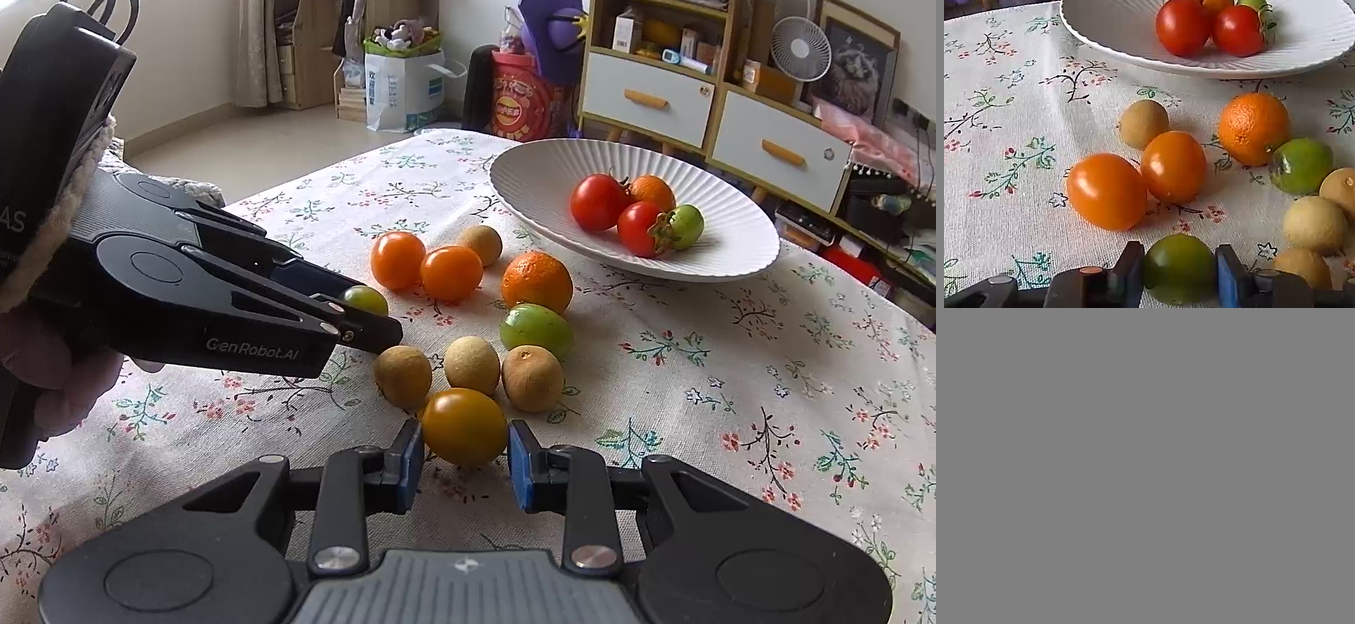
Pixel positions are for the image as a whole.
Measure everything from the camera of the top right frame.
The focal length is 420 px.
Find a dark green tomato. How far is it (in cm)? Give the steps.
Pixel: (1179, 269)
Endpoints: (1180, 233), (1180, 305)
Size in the image = 305 - 233 = 72 px
Real size ~ 2.6 cm
Distance from the camera = focal length * real size / size in the image = 420 * 2.6 / 72 = 15.2 cm
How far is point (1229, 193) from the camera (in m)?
0.197
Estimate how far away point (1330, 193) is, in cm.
17.5
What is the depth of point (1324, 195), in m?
0.177
